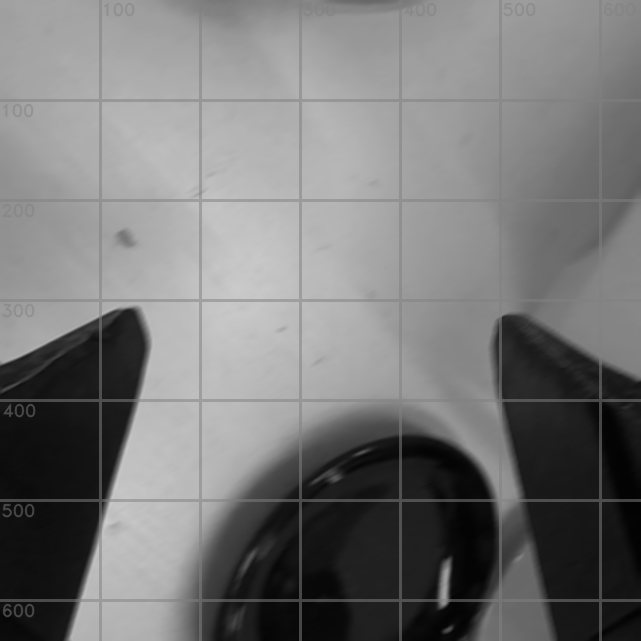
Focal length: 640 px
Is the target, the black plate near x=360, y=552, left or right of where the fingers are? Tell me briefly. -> Compared with the jaws, the black plate near x=360, y=552 is off to the right.
